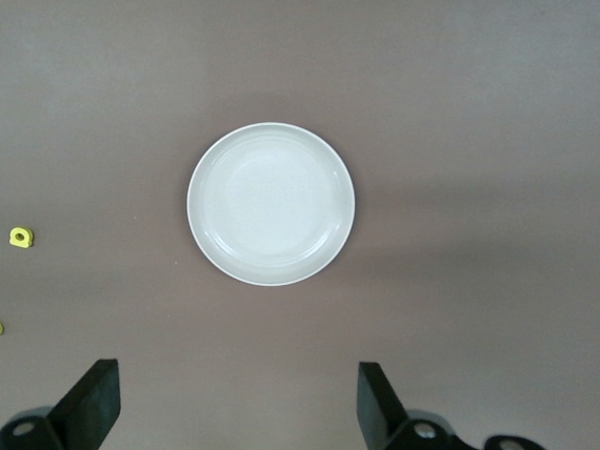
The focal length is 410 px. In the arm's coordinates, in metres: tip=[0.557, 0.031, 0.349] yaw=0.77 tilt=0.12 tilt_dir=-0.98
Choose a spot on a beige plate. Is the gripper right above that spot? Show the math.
Beige plate: at (272, 204)
Where the gripper would land: (263, 206)
Gap right in the image ~ 0.011 m
Gap up in the image ~ 0.003 m
Image right, in the arm's axes = (cos(yaw), sin(yaw)) = (cos(0.77), sin(0.77)) = (0.718, 0.696)
Image up, in the arm's axes = (-sin(yaw), cos(yaw)) = (-0.696, 0.718)
Move = gap right * image right + gap up * image up = 0.011 * (0.718, 0.696) + 0.003 * (-0.696, 0.718) = (0.006, 0.010) m
Goal = tip + move = (0.557, 0.031) + (0.006, 0.010) = (0.563, 0.041) m
Distance to move = sqrt(0.006**2 + 0.010**2) = 0.012 m
Lined up (within 0.02 m)? 0.012 < 0.02, so yes
